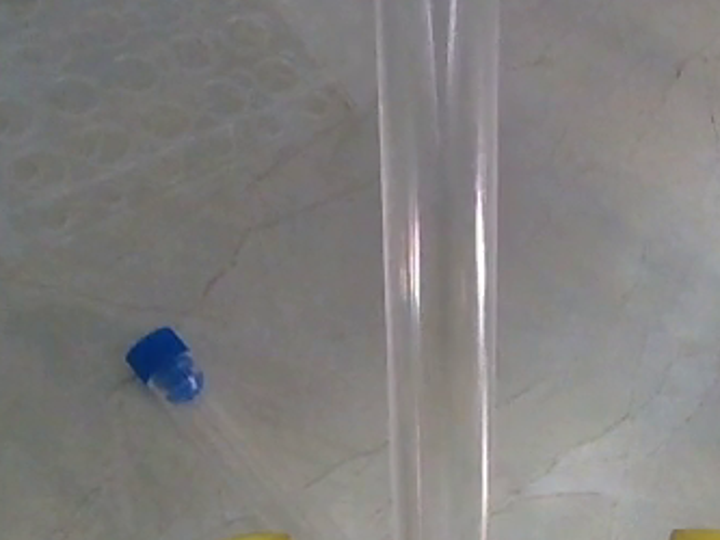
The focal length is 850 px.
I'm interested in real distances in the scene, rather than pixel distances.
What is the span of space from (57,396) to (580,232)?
0.183 meters

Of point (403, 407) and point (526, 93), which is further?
point (526, 93)

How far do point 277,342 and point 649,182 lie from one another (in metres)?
0.160

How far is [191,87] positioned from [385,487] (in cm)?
15.2

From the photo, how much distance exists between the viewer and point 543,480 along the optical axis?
26.7 cm

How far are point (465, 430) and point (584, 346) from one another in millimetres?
55

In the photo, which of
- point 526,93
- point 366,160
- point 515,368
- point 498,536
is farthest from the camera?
point 526,93

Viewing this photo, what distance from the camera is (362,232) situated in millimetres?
294

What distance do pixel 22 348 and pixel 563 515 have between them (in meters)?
0.169

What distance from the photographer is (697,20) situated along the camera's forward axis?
1.215 feet

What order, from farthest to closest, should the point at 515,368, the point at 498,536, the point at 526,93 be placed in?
the point at 526,93
the point at 515,368
the point at 498,536

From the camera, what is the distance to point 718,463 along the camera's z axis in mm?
279

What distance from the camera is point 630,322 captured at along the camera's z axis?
0.973 ft

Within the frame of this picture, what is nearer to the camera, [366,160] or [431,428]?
[431,428]

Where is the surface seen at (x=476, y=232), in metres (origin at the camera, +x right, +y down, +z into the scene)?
(0.042, -0.013, 0.299)

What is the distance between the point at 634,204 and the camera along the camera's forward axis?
1.049 feet

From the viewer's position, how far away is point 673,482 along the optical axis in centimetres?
27.3

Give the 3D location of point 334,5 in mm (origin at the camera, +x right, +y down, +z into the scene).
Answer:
(-9, -103, 333)

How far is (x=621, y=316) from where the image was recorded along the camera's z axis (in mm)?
297

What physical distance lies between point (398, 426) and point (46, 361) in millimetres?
104

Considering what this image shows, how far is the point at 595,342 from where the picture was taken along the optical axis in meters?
0.291

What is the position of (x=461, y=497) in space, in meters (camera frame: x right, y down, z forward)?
(0.031, 0.070, 0.259)

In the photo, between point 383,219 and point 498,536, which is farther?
point 383,219
